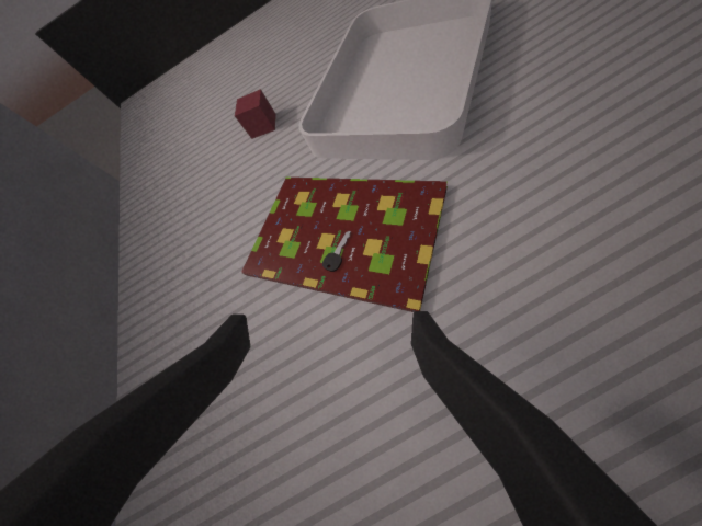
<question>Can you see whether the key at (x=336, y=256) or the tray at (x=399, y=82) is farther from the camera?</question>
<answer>Of the key at (x=336, y=256) and the tray at (x=399, y=82), the one farther from the camera is the tray.</answer>
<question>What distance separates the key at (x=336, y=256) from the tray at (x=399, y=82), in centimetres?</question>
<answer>The distance from the key at (x=336, y=256) to the tray at (x=399, y=82) is 28.1 cm.</answer>
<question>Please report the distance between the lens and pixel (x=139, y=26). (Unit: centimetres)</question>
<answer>Measured from the camera, pixel (x=139, y=26) is 61.6 cm away.</answer>
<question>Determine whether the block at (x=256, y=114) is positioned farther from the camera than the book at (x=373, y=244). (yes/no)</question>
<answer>Yes</answer>
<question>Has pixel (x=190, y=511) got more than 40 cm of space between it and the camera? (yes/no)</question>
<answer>No</answer>
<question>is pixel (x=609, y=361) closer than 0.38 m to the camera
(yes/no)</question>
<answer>Yes</answer>
